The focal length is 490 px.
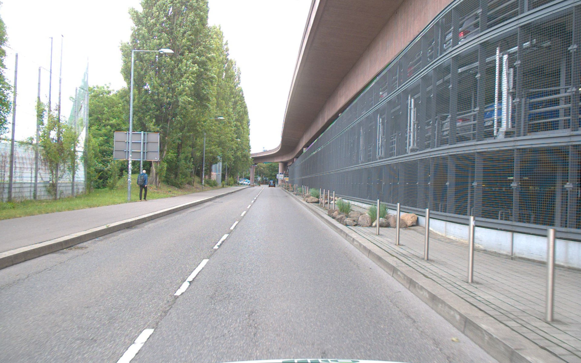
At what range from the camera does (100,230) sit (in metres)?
13.4

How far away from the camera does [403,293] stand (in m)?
6.95

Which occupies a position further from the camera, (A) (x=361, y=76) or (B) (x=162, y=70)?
(B) (x=162, y=70)

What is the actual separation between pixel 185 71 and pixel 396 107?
2498 cm

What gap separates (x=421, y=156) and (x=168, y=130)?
29.5 metres

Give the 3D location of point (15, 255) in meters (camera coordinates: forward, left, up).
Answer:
(8.82, 5.04, -1.32)

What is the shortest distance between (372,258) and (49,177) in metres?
19.7

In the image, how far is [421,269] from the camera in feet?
25.8

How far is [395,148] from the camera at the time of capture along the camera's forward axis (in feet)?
64.7

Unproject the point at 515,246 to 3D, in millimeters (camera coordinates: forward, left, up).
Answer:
(10900, -4907, -1454)

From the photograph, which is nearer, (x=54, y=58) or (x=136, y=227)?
(x=136, y=227)

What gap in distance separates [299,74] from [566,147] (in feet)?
111

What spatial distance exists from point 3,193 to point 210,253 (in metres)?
13.3

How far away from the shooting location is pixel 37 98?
73.1 feet

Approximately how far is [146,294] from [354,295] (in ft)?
9.37

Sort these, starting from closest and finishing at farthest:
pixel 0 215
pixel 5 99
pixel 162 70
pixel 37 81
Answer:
pixel 0 215
pixel 5 99
pixel 37 81
pixel 162 70

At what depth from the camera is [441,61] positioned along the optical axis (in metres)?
14.4

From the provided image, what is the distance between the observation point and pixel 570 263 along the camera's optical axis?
31.2 ft

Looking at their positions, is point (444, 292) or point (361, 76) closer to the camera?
point (444, 292)

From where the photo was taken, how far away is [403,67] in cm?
1882

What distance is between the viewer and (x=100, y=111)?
49.4m

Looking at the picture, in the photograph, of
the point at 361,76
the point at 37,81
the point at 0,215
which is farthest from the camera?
the point at 361,76

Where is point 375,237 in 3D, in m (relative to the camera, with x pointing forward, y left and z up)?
(12.27, -2.00, -1.41)
